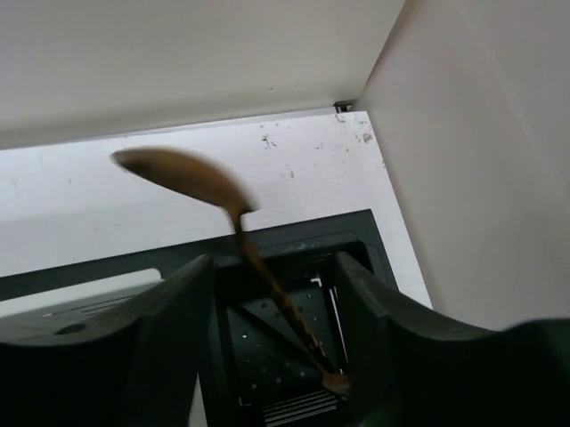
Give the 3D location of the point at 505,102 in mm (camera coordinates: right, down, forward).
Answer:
(135, -70, 215)

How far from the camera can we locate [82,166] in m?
0.308

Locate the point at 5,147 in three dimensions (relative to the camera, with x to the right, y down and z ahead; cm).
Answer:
(-25.2, -6.2, 31.2)

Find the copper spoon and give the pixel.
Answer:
(183, 173)

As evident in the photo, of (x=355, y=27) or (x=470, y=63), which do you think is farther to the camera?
(x=355, y=27)

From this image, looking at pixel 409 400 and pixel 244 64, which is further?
pixel 244 64

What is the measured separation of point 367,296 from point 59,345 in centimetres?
7.0

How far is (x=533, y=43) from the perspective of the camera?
7.51 inches

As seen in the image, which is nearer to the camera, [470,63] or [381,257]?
[381,257]

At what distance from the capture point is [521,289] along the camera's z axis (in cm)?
22.9

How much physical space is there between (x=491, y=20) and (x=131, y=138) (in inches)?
11.54

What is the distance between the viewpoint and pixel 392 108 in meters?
0.332

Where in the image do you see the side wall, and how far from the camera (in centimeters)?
[481, 160], 24.4 centimeters

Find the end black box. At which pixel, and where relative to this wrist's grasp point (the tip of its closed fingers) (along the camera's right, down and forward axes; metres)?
[303, 238], offset (0.013, -0.008, 0.024)

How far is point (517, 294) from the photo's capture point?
23.3 cm

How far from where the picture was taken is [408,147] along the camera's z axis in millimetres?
322

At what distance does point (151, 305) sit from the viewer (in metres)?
0.091

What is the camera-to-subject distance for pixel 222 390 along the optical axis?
14.8 centimetres

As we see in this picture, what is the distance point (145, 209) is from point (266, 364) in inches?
6.40

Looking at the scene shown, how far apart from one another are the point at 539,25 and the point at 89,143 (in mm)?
341
